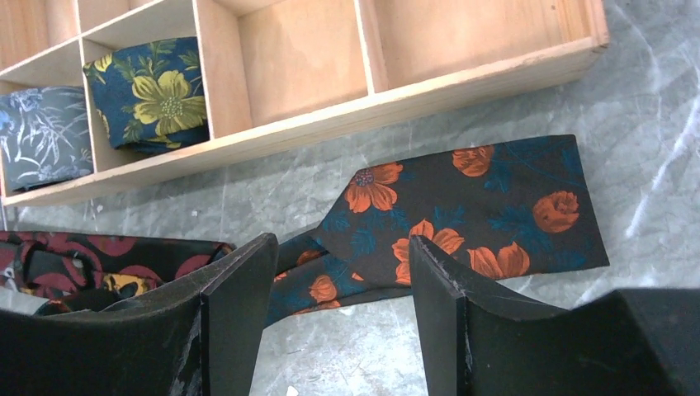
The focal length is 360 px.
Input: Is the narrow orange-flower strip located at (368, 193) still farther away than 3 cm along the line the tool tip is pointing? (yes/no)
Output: Yes.
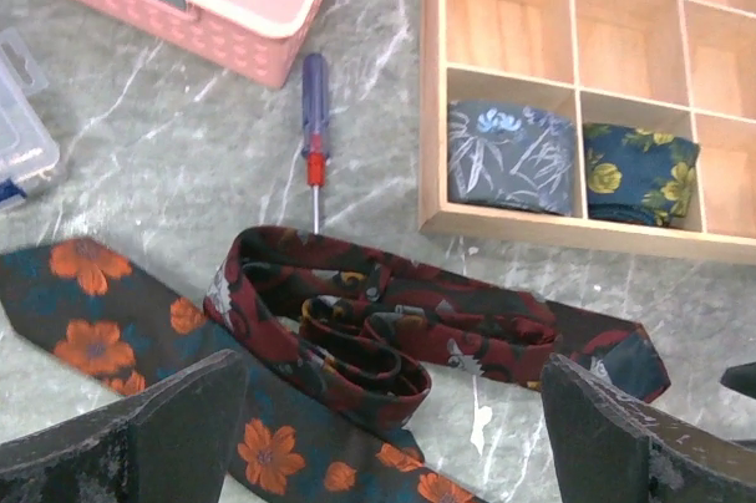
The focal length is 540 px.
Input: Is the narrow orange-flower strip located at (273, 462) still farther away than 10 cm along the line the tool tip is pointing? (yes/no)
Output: No.
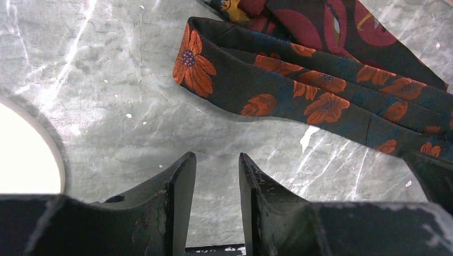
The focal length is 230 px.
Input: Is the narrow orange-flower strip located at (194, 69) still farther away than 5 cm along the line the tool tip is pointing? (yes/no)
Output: No.
